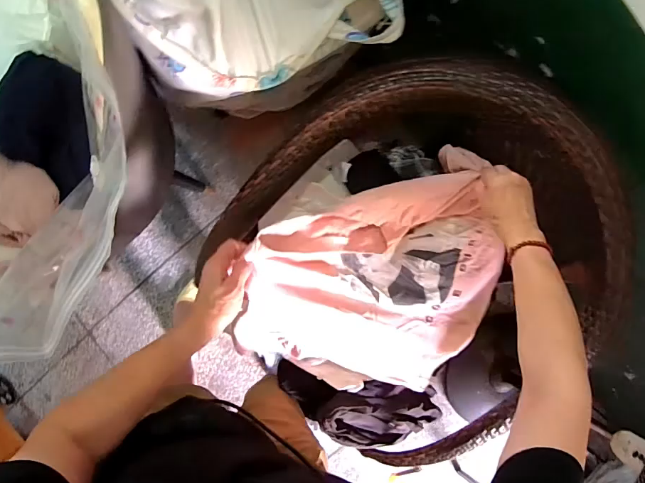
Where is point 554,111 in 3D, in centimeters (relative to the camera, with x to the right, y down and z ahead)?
(34.0, -19.2, 56.1)

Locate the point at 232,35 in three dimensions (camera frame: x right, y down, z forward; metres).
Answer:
(-0.119, -0.261, 0.509)

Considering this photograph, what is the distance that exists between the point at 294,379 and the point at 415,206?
41.0 cm

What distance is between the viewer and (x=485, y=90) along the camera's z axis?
0.588m

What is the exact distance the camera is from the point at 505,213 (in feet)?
1.647

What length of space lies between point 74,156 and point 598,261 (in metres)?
0.841

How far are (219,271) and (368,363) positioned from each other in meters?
0.352

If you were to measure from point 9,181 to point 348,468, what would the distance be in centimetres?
128.4

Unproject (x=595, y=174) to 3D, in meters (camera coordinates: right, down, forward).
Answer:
(0.410, -0.100, 0.563)

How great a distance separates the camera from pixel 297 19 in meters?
0.519

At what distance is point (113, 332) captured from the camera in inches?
50.02

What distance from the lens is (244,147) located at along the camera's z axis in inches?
48.90

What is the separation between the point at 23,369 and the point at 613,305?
1.730 metres

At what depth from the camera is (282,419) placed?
0.648 metres

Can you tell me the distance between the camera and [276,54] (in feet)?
1.760

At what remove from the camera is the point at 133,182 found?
669 millimetres

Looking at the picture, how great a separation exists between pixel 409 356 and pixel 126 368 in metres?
0.480

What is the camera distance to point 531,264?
0.448 meters
